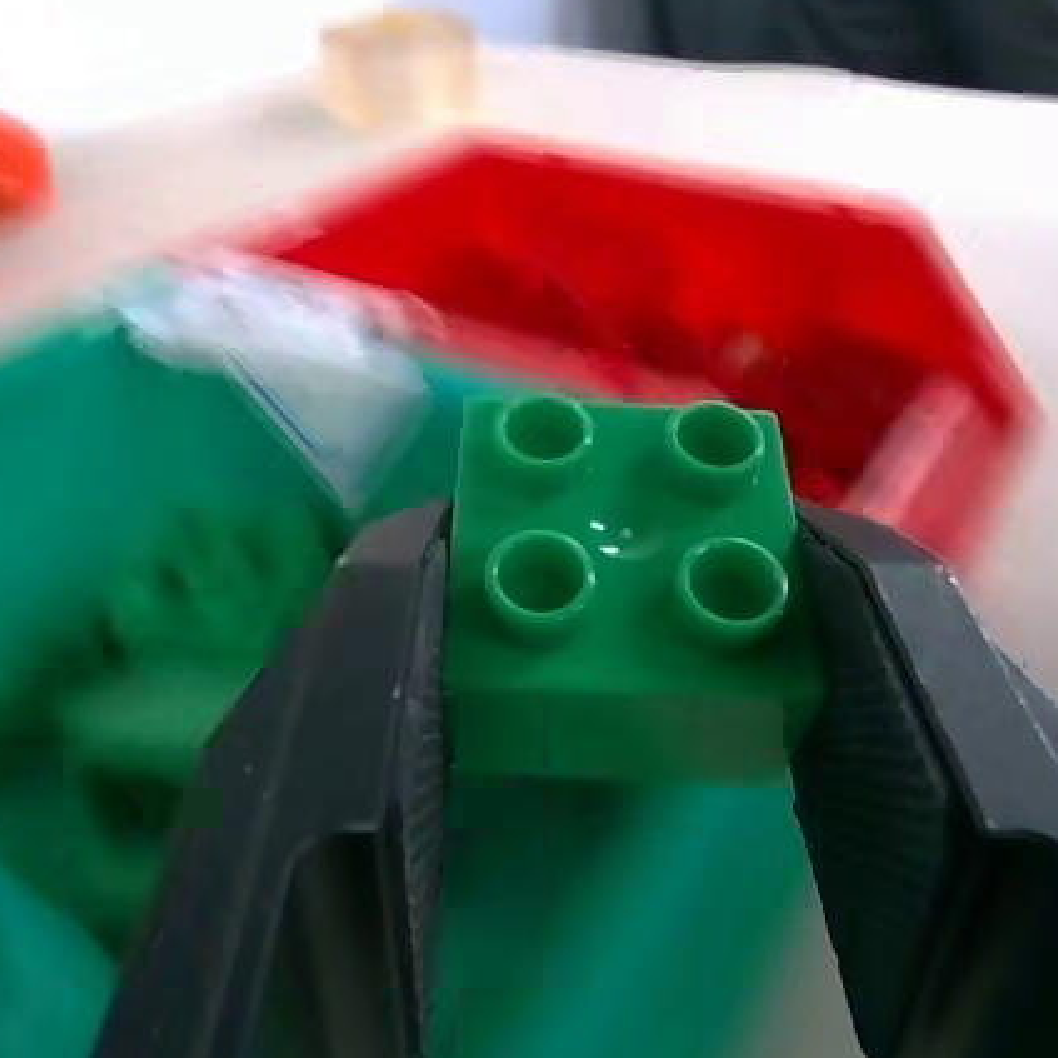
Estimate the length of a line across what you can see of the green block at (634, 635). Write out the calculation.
Physical size ≈ 3.7 cm
Edge pixels: (628, 779), (644, 407)
Size in pixels = √((644 - 628)² + (779 - 407)²) = 372 px
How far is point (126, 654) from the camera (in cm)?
21.0
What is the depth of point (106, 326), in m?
0.220
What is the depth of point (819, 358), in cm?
28.1
